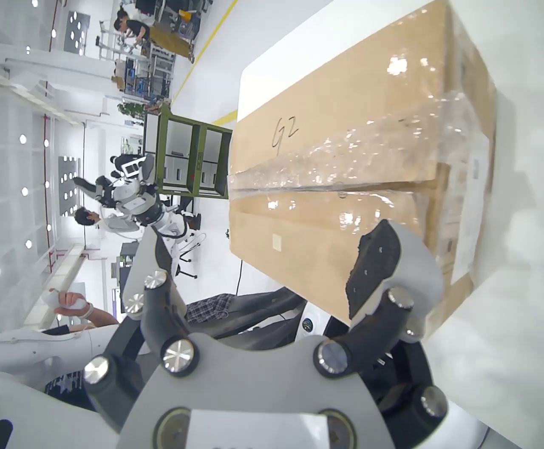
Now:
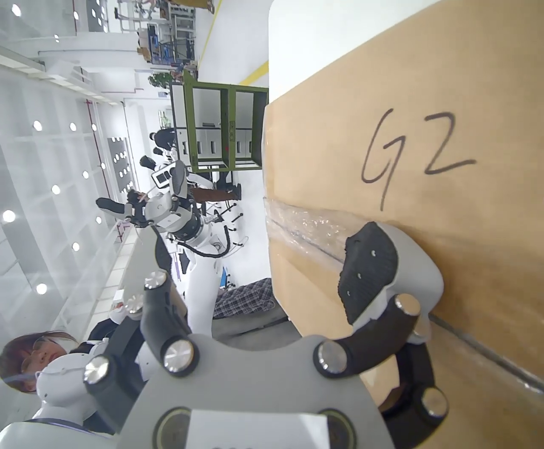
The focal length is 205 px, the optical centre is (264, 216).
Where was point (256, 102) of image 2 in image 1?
[223, 141]
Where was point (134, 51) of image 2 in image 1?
[108, 78]
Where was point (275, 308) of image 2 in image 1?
[228, 318]
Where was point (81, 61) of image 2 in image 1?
[49, 76]
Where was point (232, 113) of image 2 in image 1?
[201, 146]
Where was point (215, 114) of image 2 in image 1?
[184, 145]
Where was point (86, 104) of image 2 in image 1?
[44, 119]
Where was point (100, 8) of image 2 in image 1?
[80, 33]
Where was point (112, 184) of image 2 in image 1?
[53, 205]
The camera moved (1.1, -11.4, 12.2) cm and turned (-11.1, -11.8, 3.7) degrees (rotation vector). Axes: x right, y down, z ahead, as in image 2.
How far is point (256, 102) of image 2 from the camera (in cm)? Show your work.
Match in image 1: (223, 141)
Lens distortion: small
Without the rotation = (223, 141) rotated by (11.1, 11.8, -3.7) degrees = (258, 96)
Disparity in y = 96 − 102 = -6 px, too small to triangulate
Depth by eye ≈ 170.5 cm
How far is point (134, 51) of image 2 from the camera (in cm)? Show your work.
Match in image 1: (108, 78)
Lens distortion: too large to triangulate
Depth by eye ≈ 499.4 cm
